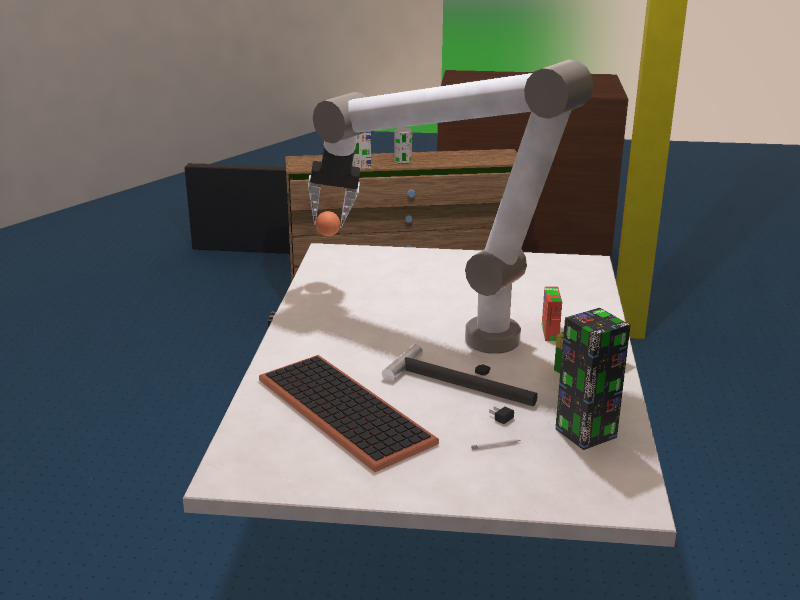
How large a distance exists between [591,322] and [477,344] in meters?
0.38

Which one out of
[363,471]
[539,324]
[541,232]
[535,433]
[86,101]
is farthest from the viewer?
[86,101]

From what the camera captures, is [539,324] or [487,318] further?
[539,324]

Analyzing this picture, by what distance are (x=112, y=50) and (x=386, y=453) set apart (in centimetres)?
392.1

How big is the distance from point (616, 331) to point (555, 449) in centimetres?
22.3

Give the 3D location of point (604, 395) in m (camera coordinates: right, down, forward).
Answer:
(0.327, 0.153, 1.527)

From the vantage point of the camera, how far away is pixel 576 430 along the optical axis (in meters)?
1.56

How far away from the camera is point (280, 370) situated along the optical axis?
1752 millimetres

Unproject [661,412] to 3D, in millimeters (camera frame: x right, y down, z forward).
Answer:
(856, 368, 3131)

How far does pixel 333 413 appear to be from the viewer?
1.62 metres

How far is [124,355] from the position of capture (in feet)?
11.38

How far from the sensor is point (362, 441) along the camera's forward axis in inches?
60.77

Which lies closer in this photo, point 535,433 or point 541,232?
point 535,433

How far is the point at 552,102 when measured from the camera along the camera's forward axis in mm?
1581

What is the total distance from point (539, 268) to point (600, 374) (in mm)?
745

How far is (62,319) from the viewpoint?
372.9 cm

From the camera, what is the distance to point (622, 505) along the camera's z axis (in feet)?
4.67

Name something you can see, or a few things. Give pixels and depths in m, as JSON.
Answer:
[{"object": "ball", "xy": [327, 223], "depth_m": 2.035}, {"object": "keyboard", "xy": [349, 412], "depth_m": 1.623}]
